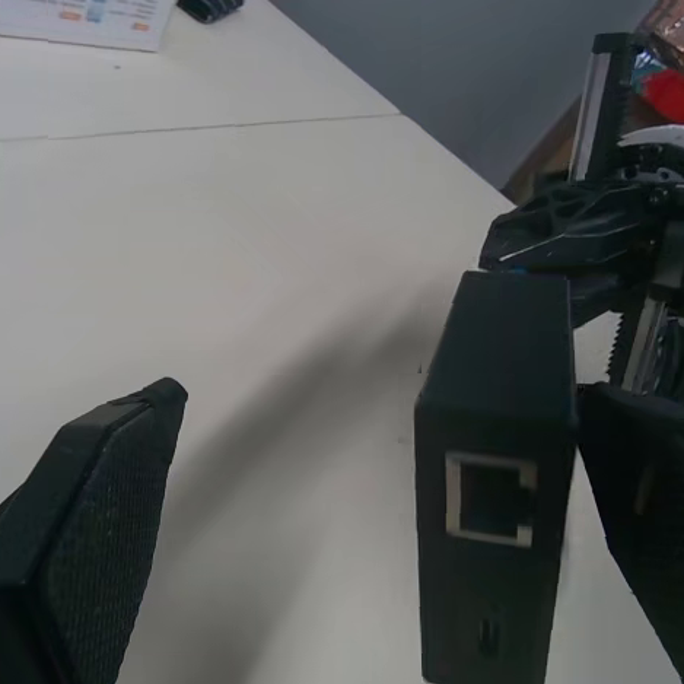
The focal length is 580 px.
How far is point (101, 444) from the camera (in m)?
0.072
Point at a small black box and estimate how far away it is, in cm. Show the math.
Pixel: (495, 409)
Opposite edges: (416, 485), (569, 485)
Apparent size = 569 − 416 = 153 px
True size ≈ 2.0 cm
Depth = focal length × true size / apparent size = 580 × 2.0 / 153 = 7.6 cm
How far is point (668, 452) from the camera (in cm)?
7.1
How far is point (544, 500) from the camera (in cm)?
7.5
